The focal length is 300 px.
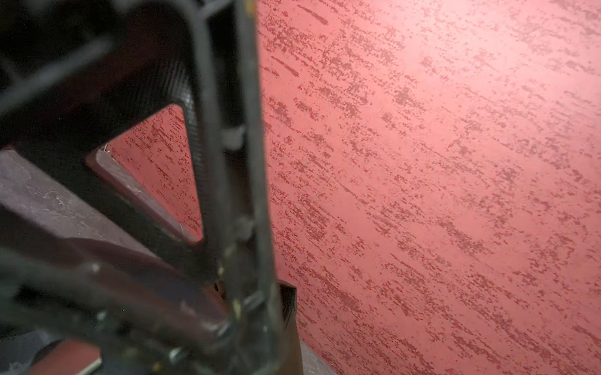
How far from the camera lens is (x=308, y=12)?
0.53m

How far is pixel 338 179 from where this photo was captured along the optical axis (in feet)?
1.77

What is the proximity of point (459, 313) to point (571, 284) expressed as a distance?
13.5 cm

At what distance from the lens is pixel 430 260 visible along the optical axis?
50.7 centimetres

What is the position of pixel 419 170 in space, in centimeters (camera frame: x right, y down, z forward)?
(17.7, -2.3, 50.1)

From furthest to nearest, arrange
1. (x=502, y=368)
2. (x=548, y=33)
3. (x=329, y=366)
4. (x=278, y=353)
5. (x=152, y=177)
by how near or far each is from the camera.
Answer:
1. (x=152, y=177)
2. (x=329, y=366)
3. (x=502, y=368)
4. (x=548, y=33)
5. (x=278, y=353)

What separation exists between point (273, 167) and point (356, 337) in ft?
1.08

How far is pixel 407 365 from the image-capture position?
531 mm

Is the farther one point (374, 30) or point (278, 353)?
point (374, 30)

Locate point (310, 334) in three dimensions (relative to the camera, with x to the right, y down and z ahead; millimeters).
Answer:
(15, 270, 579)

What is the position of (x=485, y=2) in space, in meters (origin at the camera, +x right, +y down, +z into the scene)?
(0.241, -0.230, 0.463)

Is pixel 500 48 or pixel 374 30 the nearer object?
pixel 500 48

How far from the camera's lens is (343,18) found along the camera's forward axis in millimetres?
516

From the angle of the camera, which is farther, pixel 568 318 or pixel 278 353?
pixel 568 318

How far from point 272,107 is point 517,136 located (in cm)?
36.5

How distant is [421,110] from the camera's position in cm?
49.3

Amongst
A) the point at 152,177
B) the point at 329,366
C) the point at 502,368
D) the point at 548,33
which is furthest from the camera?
the point at 152,177

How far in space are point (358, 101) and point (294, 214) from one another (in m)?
0.21

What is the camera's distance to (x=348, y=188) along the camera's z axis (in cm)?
53.5

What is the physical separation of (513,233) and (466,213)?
0.06 m

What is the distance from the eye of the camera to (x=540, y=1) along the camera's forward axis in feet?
1.47

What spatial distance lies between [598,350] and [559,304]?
0.225 ft

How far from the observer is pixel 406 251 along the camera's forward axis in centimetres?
51.7
